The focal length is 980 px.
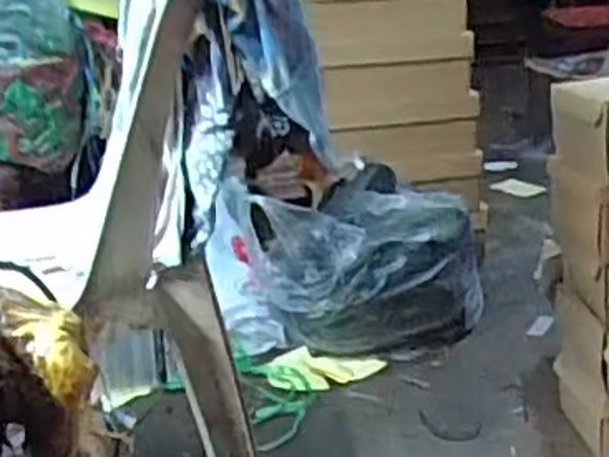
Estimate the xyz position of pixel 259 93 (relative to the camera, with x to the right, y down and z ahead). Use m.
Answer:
(-0.042, -0.127, 0.938)

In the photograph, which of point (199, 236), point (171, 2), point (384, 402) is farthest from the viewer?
point (384, 402)

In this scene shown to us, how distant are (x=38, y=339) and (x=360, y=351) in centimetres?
115.0

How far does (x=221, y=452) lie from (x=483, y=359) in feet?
2.27

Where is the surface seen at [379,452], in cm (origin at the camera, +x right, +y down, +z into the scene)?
(10.6, 31.9, 137.3)

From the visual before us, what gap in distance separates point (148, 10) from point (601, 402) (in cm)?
77.5

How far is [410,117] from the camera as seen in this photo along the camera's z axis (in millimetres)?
1822

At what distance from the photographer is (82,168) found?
68.02 inches

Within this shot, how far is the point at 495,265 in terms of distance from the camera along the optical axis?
197.9 centimetres

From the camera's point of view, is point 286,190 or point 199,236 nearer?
point 199,236

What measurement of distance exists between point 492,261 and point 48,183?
882 millimetres

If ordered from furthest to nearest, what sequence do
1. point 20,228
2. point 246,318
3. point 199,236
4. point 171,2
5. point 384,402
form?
point 246,318 > point 384,402 > point 20,228 > point 199,236 > point 171,2

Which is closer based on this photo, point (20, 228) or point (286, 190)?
point (20, 228)

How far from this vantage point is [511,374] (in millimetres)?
1559

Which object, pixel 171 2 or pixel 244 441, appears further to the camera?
pixel 244 441

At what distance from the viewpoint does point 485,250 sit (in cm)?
198.8

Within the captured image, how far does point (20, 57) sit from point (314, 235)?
1.904 ft

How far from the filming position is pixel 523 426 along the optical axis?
1414 mm

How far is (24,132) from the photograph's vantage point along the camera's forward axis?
1.74 metres

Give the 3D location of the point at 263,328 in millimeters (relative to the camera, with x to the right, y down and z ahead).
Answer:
(-70, 169, 1653)

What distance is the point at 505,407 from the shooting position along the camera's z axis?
4.876 ft

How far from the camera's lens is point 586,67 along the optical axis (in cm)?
269.5

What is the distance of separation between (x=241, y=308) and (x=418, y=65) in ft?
1.85
